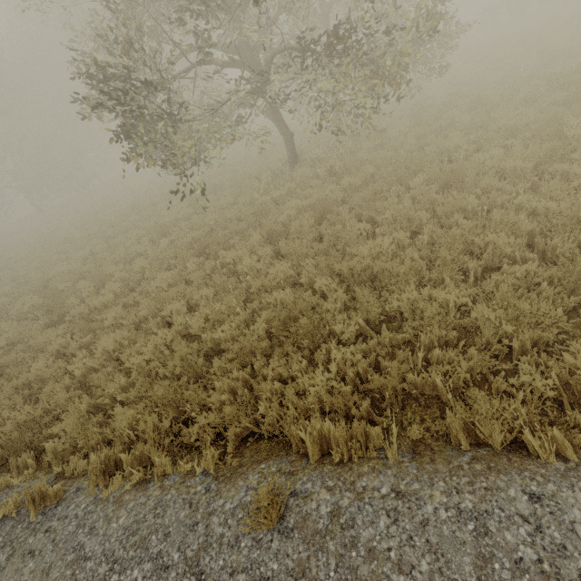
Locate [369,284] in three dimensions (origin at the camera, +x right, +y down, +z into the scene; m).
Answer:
(1.49, -0.11, 5.52)

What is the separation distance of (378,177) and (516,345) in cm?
693

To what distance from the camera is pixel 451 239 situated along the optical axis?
5.07 meters

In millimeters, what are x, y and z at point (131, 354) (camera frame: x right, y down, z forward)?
(-3396, 1364, 6191)

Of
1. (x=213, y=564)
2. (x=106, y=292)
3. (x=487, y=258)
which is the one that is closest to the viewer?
(x=213, y=564)

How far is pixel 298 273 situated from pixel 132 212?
13142 mm

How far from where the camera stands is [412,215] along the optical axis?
5965 mm

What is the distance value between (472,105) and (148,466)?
13791 millimetres

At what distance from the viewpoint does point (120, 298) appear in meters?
8.16

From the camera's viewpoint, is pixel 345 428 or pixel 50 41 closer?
pixel 345 428

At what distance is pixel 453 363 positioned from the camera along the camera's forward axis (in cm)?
366

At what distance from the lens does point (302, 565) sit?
2381 mm

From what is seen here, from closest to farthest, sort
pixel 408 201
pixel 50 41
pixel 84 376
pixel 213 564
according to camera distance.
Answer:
1. pixel 213 564
2. pixel 84 376
3. pixel 408 201
4. pixel 50 41

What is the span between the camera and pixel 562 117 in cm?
725

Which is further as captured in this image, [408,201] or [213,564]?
[408,201]

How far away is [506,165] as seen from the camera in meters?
6.39

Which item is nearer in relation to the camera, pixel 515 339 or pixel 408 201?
pixel 515 339

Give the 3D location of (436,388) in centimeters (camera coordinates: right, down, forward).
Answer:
(180, 121, 359)

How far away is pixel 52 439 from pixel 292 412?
4031 mm

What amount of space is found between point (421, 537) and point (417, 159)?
927 centimetres

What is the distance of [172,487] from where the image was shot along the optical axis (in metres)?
3.36

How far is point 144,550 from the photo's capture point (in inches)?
112

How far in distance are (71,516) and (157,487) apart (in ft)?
3.41
